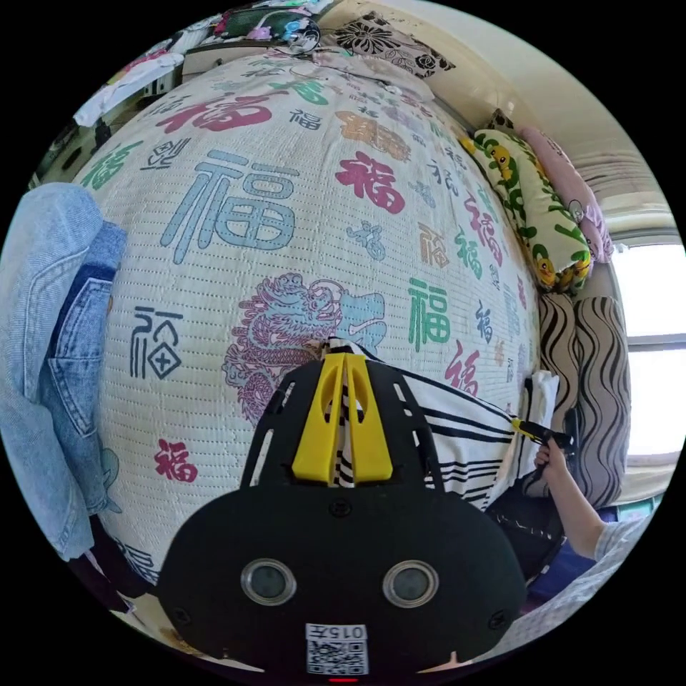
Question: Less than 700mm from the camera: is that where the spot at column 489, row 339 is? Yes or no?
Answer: Yes

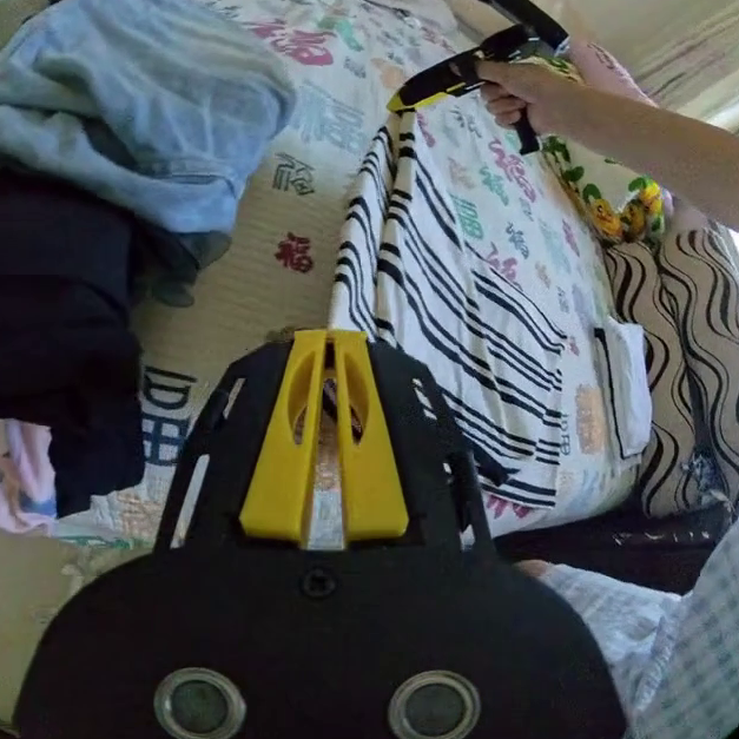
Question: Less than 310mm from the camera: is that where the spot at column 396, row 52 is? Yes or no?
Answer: No

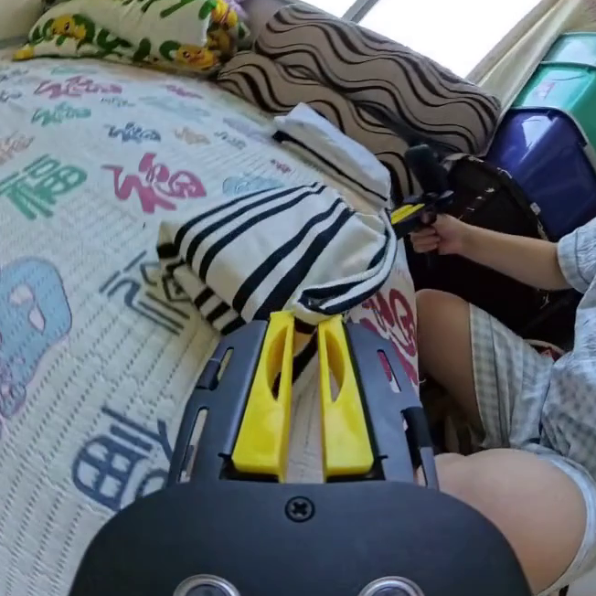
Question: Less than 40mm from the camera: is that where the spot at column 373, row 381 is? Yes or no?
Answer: No

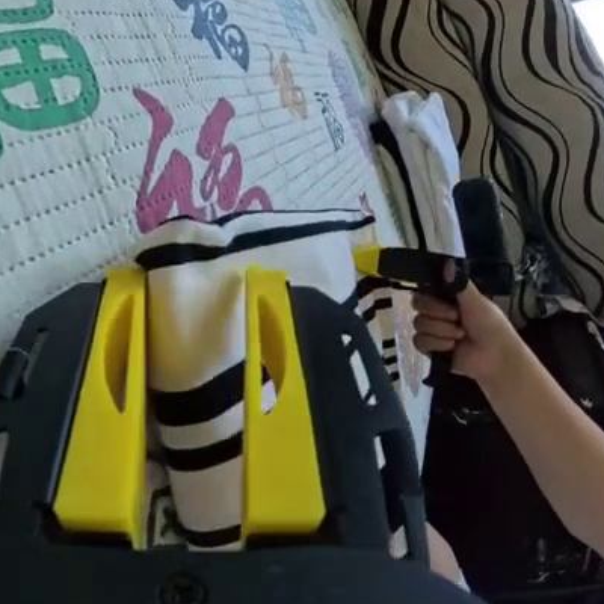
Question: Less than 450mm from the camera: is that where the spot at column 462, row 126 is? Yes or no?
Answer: No

